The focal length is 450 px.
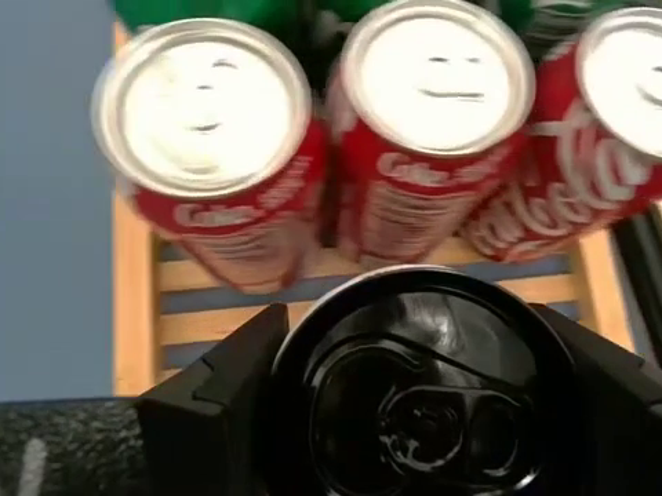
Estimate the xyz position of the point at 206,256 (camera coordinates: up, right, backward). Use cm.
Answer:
(-0.3, -4.1, -15.2)

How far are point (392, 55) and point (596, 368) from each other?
101mm

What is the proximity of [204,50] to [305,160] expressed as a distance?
0.04 m

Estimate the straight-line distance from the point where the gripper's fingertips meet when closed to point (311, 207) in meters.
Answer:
0.05

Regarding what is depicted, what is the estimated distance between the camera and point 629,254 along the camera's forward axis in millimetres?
246

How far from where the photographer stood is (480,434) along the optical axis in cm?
7.6

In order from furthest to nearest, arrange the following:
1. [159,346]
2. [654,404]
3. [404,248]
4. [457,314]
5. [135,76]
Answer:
[159,346]
[404,248]
[135,76]
[457,314]
[654,404]

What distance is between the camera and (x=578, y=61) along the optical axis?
0.13m

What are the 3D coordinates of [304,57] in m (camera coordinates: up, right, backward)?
(0.070, -0.010, -0.166)

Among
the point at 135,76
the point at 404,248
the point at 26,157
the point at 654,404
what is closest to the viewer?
the point at 654,404

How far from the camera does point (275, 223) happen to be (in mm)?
135

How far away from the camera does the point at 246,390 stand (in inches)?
2.80

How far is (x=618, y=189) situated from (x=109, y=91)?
0.15 meters

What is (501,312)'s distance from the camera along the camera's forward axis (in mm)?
81

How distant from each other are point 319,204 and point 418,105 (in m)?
0.05

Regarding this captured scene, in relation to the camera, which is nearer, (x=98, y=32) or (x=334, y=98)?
(x=334, y=98)

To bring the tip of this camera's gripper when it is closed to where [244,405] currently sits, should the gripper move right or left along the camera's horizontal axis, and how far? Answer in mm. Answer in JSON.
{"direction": "left", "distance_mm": 32}

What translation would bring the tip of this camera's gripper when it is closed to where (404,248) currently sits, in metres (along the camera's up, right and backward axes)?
(0.019, 0.013, -0.078)

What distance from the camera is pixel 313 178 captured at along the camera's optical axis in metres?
0.13

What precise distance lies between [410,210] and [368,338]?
7.3 centimetres

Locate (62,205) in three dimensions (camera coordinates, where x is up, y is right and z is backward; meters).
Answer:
(0.022, -0.140, -0.244)

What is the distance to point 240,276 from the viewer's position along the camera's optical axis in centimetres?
18.2

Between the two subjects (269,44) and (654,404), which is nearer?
(654,404)

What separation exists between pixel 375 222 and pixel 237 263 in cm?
5.1

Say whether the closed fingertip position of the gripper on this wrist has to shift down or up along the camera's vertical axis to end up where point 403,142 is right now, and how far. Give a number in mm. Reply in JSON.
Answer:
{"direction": "up", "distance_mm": 48}

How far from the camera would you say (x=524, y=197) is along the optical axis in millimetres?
170

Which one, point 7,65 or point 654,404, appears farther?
point 7,65
